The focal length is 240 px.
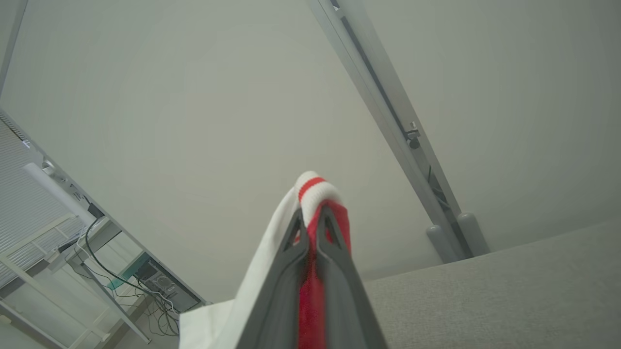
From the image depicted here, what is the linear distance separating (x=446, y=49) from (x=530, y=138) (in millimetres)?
221

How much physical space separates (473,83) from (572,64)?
16.6cm

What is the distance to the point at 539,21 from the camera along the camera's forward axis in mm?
346

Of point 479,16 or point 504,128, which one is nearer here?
point 479,16

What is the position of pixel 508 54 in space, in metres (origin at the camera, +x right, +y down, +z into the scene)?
(0.305, -0.216, 0.354)

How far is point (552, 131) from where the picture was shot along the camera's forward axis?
0.404 metres

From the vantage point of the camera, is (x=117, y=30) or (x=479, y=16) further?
(x=117, y=30)

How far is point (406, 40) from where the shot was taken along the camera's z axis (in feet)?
1.161

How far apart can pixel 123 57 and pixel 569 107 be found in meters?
0.783

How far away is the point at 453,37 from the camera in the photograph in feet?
1.130

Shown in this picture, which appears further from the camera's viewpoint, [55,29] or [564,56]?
[55,29]

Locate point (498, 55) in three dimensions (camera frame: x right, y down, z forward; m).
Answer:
(0.287, -0.210, 0.352)

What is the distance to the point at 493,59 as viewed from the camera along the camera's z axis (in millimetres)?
353

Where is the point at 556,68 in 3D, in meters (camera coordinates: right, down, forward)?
(0.397, -0.203, 0.364)

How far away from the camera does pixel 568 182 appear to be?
1.408 ft

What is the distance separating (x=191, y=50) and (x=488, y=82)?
48.8 cm

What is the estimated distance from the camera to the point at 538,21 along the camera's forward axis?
1.135ft

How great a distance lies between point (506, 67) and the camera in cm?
35.8

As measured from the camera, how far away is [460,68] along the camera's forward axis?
361mm

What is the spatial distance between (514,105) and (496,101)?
1.38 inches

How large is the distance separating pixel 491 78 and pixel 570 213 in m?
0.330
